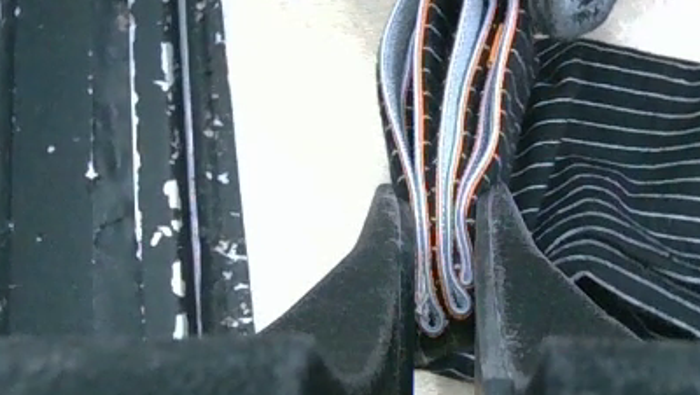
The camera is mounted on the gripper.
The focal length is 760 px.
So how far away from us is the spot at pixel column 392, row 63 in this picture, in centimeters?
Estimated at 14.9 centimeters.
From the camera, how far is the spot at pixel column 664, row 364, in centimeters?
Its depth is about 3.4 centimeters.
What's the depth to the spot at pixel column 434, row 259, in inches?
It's 5.3 inches away.
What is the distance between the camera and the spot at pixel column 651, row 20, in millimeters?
The camera is 200 millimeters from the spot at pixel column 651, row 20.
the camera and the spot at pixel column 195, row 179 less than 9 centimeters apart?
nope
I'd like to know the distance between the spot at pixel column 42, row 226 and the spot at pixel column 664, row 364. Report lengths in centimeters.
I'd say 18.2 centimeters.
